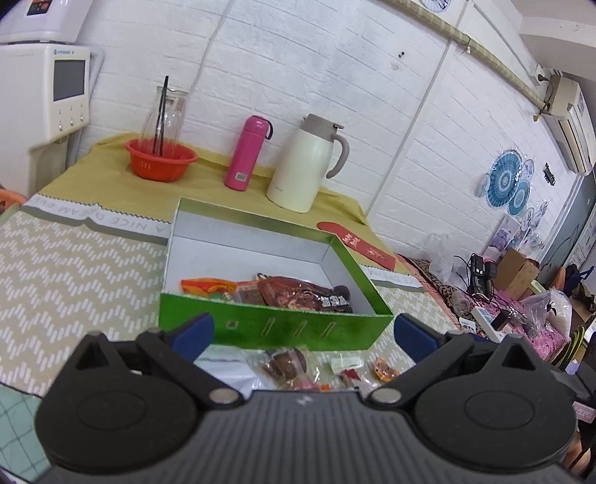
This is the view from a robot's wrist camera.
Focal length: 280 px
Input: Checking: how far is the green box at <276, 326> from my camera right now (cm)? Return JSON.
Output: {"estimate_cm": 27.3}
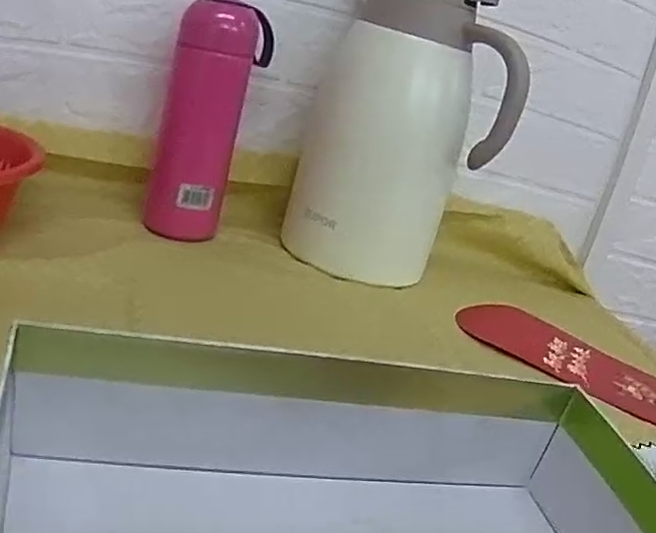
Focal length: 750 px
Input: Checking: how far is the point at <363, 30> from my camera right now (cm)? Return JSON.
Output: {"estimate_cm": 57.8}
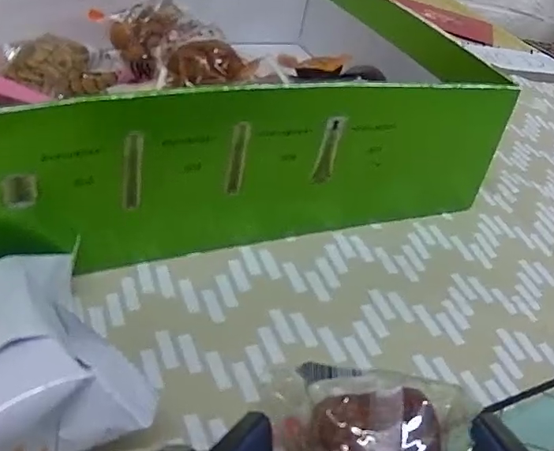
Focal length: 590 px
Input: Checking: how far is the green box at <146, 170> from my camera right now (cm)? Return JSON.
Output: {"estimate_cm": 18.8}
